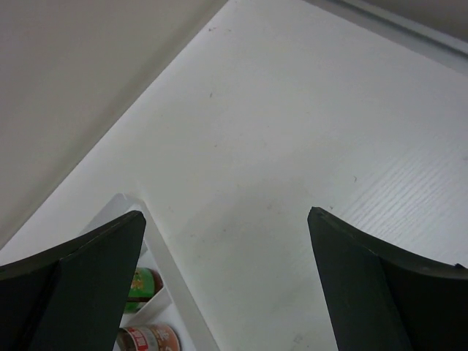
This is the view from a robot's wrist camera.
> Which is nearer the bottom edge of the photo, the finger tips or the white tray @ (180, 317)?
the white tray @ (180, 317)
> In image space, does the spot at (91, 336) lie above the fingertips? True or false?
false
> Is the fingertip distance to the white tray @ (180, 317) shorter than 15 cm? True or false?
false
